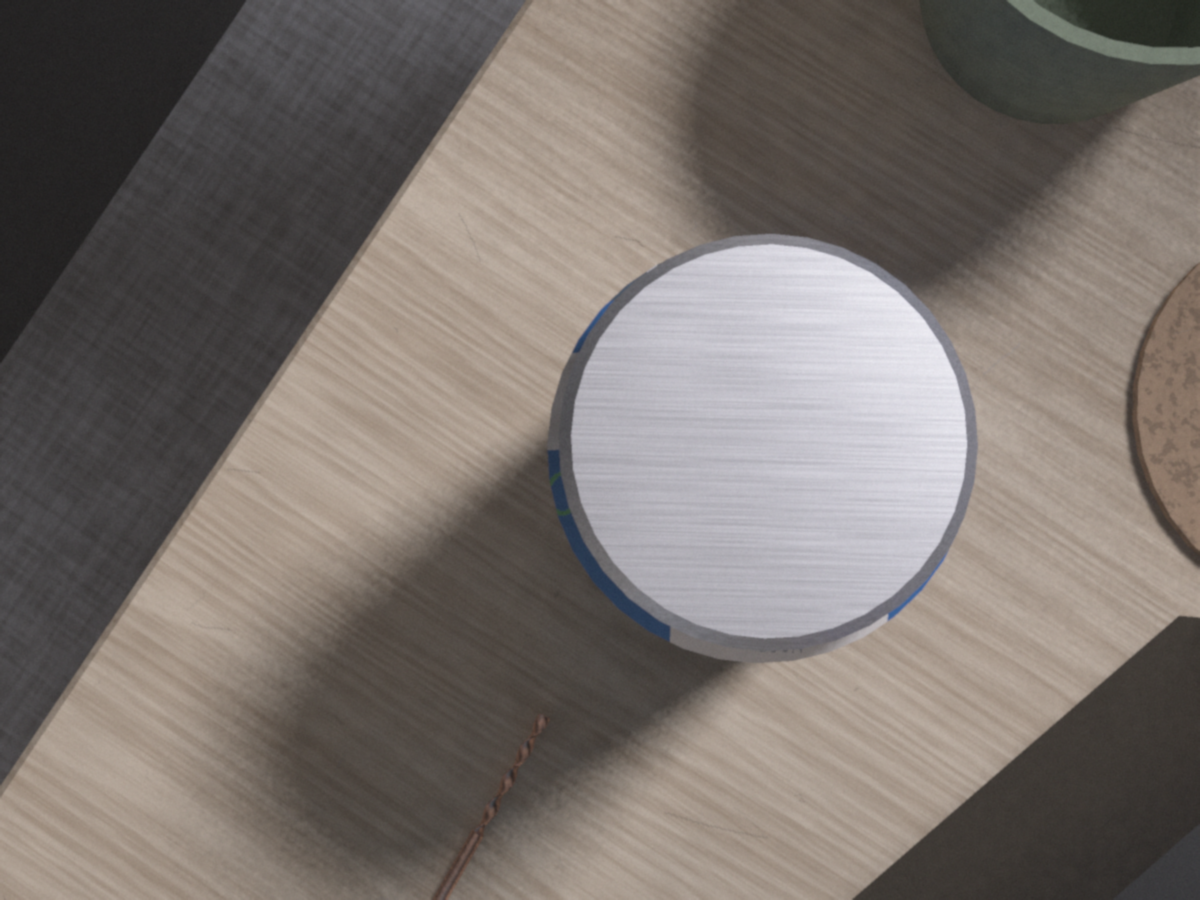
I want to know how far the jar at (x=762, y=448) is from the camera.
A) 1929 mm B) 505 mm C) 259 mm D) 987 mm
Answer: C) 259 mm
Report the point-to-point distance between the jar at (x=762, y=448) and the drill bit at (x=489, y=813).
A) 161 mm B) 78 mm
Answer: A) 161 mm
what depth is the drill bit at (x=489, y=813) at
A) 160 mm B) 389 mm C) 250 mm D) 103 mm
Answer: B) 389 mm
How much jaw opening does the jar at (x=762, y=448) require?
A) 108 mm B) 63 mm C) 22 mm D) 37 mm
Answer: B) 63 mm
